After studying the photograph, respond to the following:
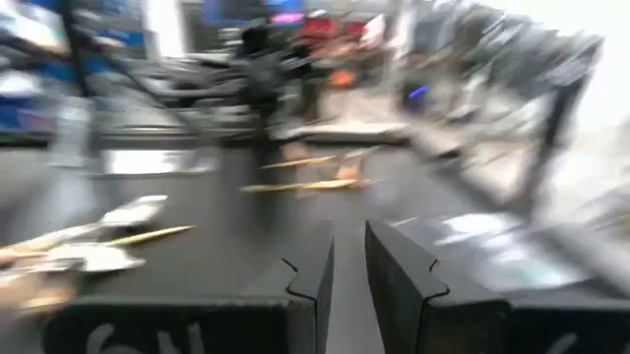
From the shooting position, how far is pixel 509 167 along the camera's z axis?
321.0 cm

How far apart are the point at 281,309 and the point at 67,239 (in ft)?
1.518

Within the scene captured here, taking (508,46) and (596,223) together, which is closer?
(596,223)

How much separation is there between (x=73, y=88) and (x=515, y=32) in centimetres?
422.1

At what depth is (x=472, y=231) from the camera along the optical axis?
46.3 centimetres

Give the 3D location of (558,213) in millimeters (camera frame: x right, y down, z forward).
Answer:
(1809, 268, 2388)

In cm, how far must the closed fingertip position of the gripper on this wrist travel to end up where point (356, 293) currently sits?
25.1

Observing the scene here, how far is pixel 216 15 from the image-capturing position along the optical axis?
1.439 m

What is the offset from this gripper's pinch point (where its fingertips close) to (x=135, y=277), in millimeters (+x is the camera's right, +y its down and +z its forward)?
(-205, 87, 228)

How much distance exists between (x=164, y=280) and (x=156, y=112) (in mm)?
458

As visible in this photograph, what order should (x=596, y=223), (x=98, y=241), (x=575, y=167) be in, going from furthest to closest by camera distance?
(x=575, y=167) > (x=596, y=223) > (x=98, y=241)

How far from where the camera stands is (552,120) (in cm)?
180.1

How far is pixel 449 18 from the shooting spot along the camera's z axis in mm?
3940

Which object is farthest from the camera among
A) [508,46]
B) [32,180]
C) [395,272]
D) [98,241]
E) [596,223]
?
[508,46]

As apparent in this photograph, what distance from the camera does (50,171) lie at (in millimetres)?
573

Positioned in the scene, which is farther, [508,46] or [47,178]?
[508,46]

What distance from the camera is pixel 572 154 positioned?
10.406ft

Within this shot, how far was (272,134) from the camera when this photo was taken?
0.751m

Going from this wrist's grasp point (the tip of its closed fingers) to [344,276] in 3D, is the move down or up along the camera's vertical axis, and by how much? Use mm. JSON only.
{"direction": "down", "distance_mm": 92}

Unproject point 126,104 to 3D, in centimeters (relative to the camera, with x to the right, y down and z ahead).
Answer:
(-42.3, -16.2, 69.8)

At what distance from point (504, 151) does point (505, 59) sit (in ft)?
3.508

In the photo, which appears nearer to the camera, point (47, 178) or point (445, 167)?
point (47, 178)

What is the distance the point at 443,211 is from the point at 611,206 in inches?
117.59

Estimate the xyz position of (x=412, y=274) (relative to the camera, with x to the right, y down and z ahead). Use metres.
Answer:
(0.020, 0.020, 0.067)

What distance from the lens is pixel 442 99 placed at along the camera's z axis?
4.155 m

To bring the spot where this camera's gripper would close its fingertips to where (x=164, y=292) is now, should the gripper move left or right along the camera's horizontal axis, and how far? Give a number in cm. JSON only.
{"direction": "left", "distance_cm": 16.6}

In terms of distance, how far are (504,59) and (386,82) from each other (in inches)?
57.43
